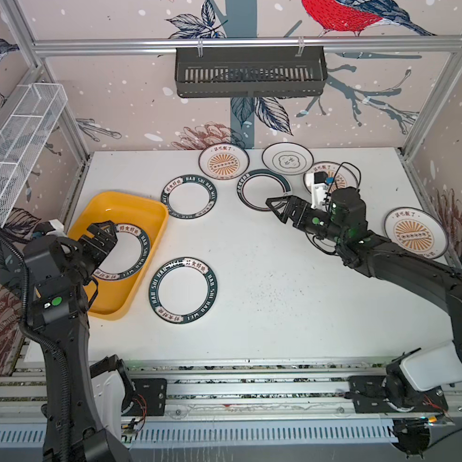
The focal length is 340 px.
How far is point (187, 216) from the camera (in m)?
1.034
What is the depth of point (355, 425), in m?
0.713
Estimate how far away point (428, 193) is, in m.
1.150
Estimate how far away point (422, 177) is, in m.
1.192
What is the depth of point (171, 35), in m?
0.959
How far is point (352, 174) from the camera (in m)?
1.144
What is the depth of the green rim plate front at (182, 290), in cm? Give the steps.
Physical size ≈ 18.0 cm
Edges: (182, 255), (182, 325)
Apparent size = 325 - 255 = 70 px
Depth = focal length · physical size / apparent size = 340 · 18.0 / 70 = 87.4 cm
